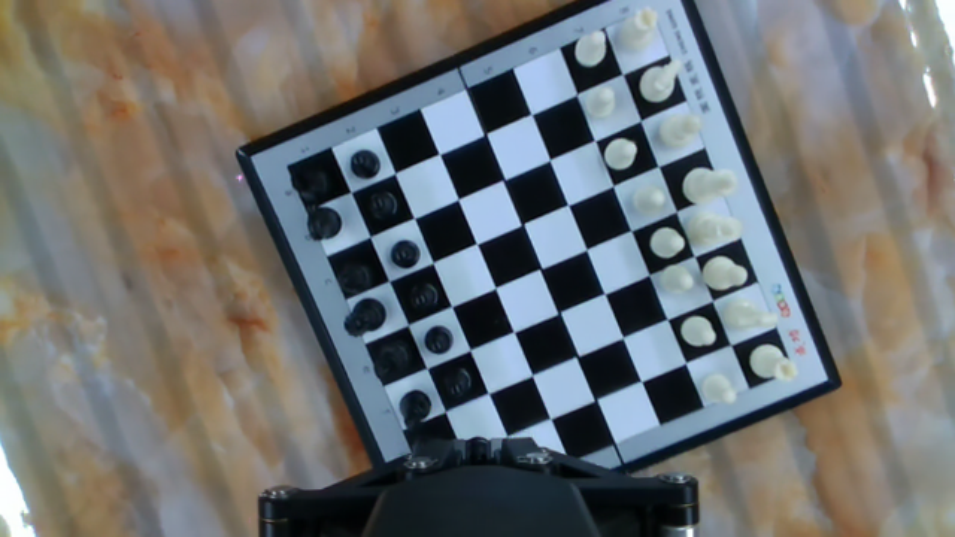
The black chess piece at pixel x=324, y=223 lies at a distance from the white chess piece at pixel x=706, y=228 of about 0.170 m.
